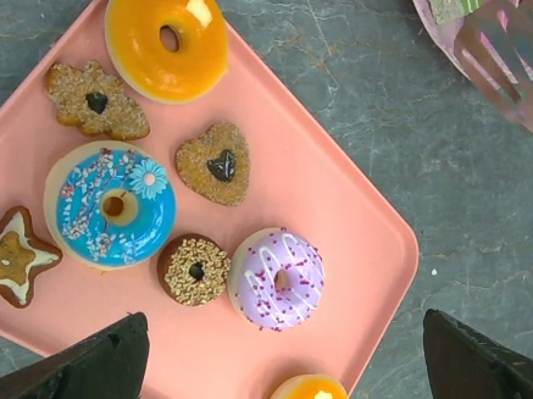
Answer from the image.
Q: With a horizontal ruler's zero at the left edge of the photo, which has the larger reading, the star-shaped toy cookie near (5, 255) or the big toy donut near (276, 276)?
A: The big toy donut.
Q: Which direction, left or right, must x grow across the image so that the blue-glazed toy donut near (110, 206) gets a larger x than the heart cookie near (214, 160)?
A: Left.
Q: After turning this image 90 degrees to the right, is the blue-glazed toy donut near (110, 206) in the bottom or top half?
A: Top.
